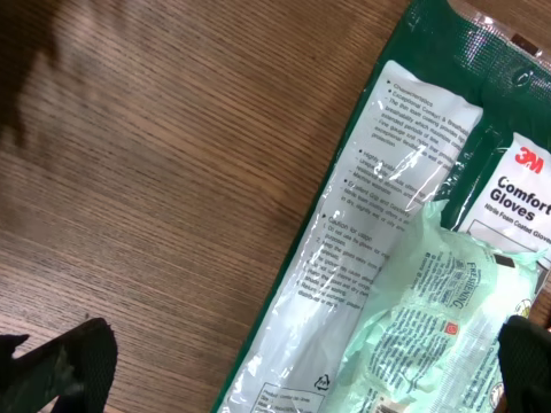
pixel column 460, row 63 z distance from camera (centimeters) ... 17.3
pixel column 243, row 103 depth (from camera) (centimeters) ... 17.5
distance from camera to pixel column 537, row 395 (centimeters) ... 7.2
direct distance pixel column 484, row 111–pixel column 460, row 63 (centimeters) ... 2.6
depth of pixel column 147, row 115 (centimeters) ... 17.4
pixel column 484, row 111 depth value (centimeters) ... 17.2
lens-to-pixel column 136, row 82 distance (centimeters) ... 17.2
